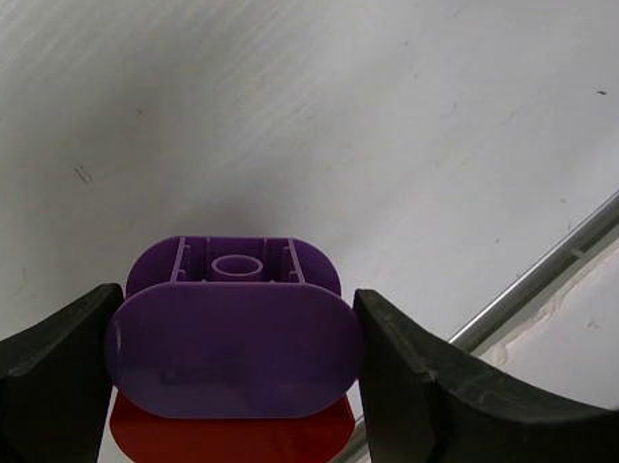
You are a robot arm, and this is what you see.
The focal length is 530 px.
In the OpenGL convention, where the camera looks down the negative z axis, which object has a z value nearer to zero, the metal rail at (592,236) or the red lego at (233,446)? the red lego
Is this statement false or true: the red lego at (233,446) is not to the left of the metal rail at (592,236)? false
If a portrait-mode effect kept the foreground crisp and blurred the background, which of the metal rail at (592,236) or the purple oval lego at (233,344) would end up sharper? the purple oval lego
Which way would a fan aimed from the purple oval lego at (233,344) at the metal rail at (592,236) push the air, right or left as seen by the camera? right
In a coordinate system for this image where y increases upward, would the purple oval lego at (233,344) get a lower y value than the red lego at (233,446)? no
